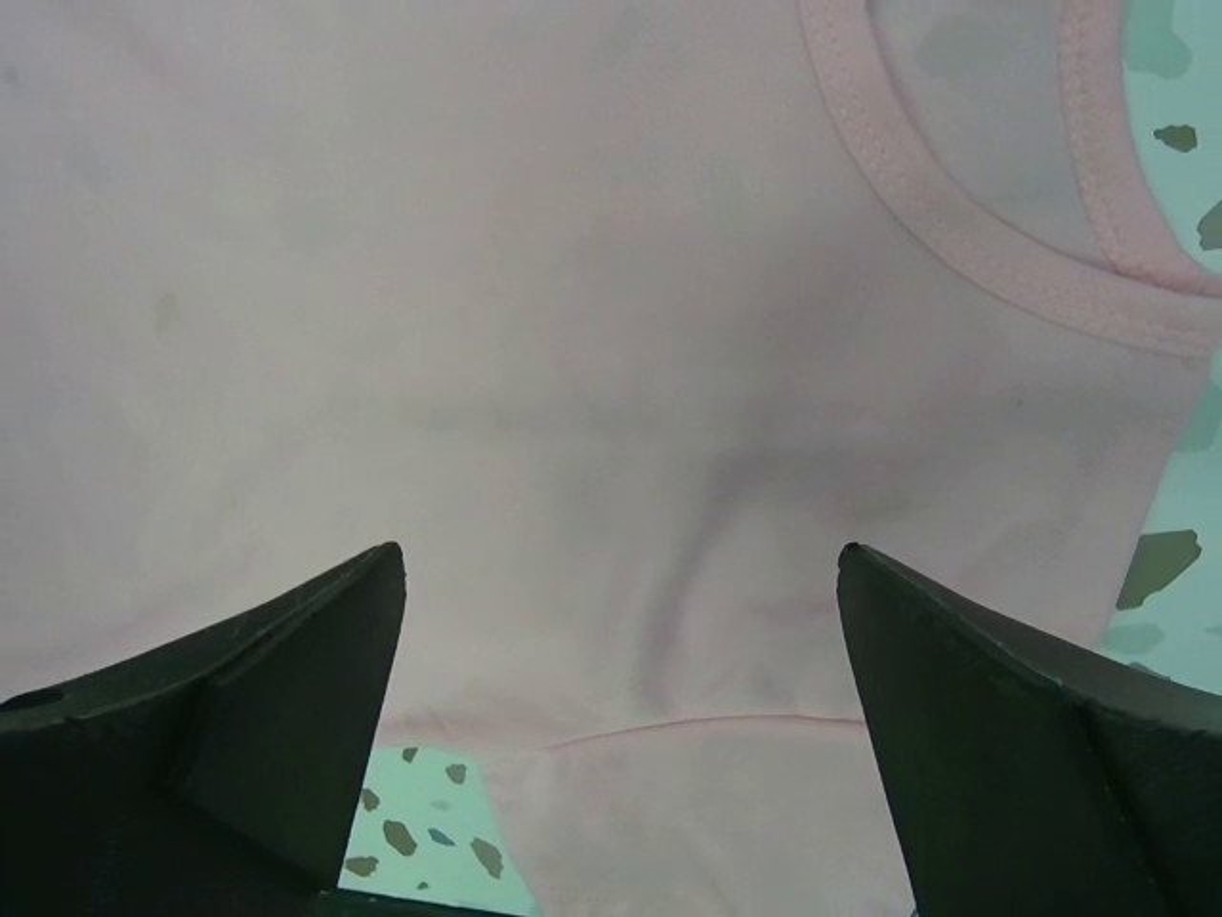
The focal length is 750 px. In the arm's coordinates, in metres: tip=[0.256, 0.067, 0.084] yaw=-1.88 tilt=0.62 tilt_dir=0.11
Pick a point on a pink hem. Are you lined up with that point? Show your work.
Pink hem: pixel (1083, 297)
Where the gripper would land if lowered straight down: (693, 455)
Gap right in the picture ≈ 0.094 m
Gap up in the picture ≈ 0.048 m
Picture right, in the arm's axes = (cos(yaw), sin(yaw)) = (cos(-1.88), sin(-1.88)) = (-0.304, -0.953)
Picture up, in the arm's axes = (-sin(yaw), cos(yaw)) = (0.953, -0.304)
Move = gap right × picture right + gap up × picture up = 0.094 × (-0.304, -0.953) + 0.048 × (0.953, -0.304) = (0.017, -0.104) m
Target = tip + move = (0.256, 0.067) + (0.017, -0.104) = (0.273, -0.037) m
Length of the move = √(0.017² + (-0.104)²) = 0.105 m
Lined up (within 0.02 m)? 0.105 ≥ 0.02, so no
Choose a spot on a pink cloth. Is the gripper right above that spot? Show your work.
Pink cloth: pixel (617, 306)
Where the gripper would land if lowered straight down: (693, 455)
Gap right in the picture ≈ -0.022 m
Gap up in the picture ≈ 0.042 m
Picture right, in the arm's axes = (cos(yaw), sin(yaw)) = (cos(-1.88), sin(-1.88)) = (-0.304, -0.953)
Picture up, in the arm's axes = (-sin(yaw), cos(yaw)) = (0.953, -0.304)
Move = gap right × picture right + gap up × picture up = -0.022 × (-0.304, -0.953) + 0.042 × (0.953, -0.304) = (0.047, 0.008) m
Target = tip + move = (0.256, 0.067) + (0.047, 0.008) = (0.303, 0.075) m
Length of the move = √(0.047² + 0.008²) = 0.048 m
Lined up (within 0.02 m)? 0.048 ≥ 0.02, so no
